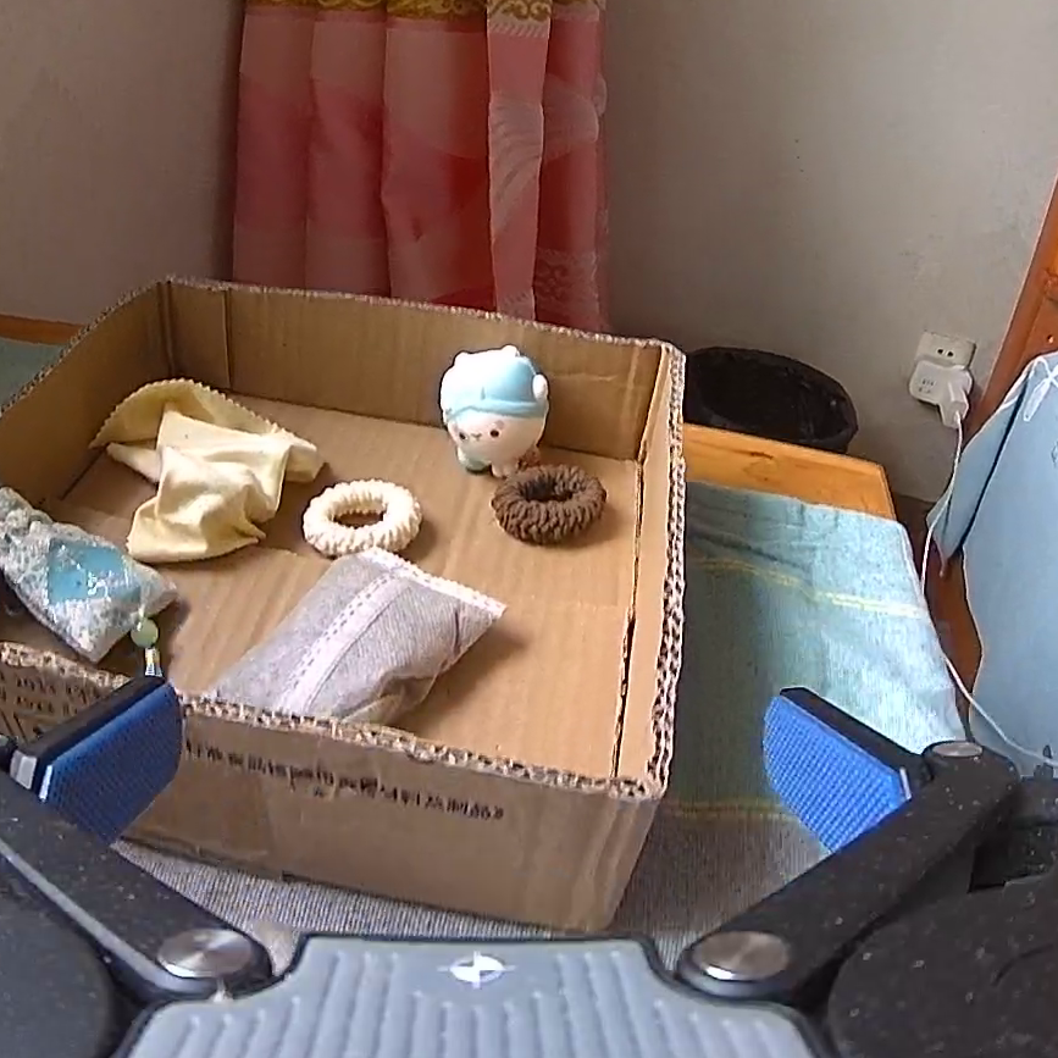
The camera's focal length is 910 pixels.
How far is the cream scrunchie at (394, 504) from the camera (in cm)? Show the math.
Real size ≈ 4.7 cm
Opposite edges: (302, 523), (421, 512)
Apparent size = √((421 − 302)² + (523 − 512)²) = 120 px
Depth = focal length × real size / apparent size = 910 × 4.7 / 120 = 35.6 cm
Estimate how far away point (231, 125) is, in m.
0.830
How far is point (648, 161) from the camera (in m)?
1.141
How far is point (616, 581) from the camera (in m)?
0.353
